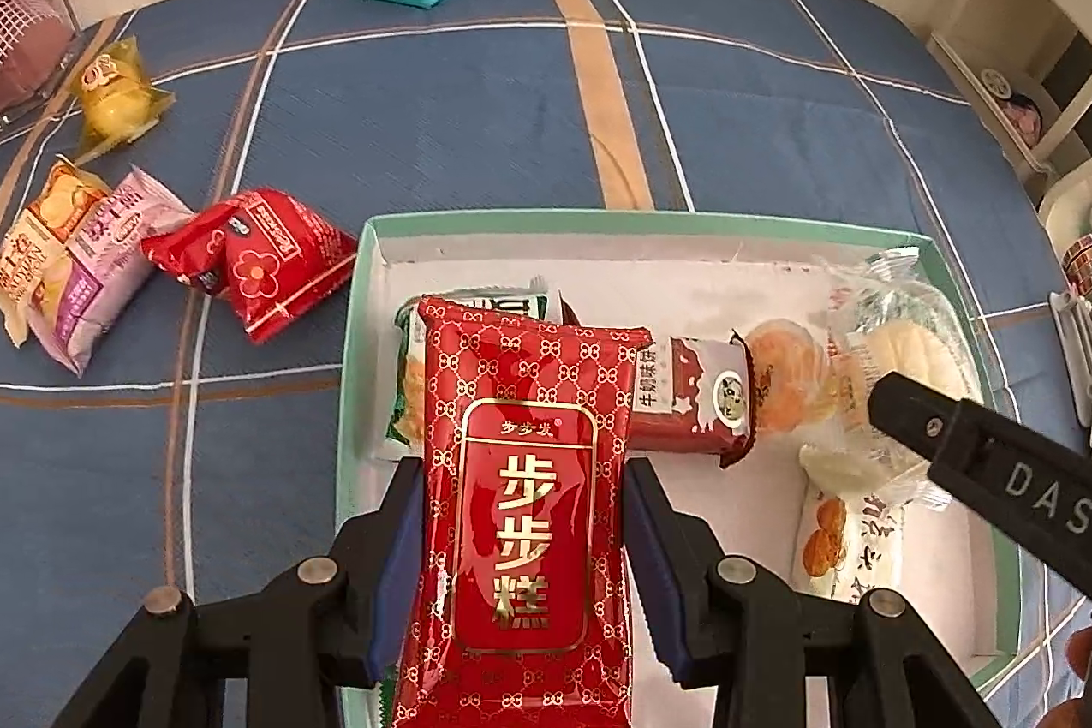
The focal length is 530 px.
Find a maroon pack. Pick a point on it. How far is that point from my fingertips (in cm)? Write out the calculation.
Where the fingertips would meet: at (518, 474), depth ≈ 13.1 cm
Maroon pack: at (695, 398), depth ≈ 17.9 cm
Ahead = object depth - fingertip depth = 17.9 - 13.1 = 4.8 cm
Right of the fingertips ≈ 6.2 cm
Down from the fingertips ≈ -1.3 cm
Distance = sqrt(ahead^2 + right^2 + down^2) = sqrt(4.8^2 + 6.2^2 + (-1.3)^2) = 7.9 cm
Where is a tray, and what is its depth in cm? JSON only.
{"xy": [780, 230], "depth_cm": 22.0}
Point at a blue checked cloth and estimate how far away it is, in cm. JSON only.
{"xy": [437, 108], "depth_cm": 26.7}
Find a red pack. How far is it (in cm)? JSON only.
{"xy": [522, 520], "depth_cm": 11.4}
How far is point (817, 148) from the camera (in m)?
0.278
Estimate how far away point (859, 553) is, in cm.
16.0
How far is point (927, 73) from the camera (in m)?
0.359
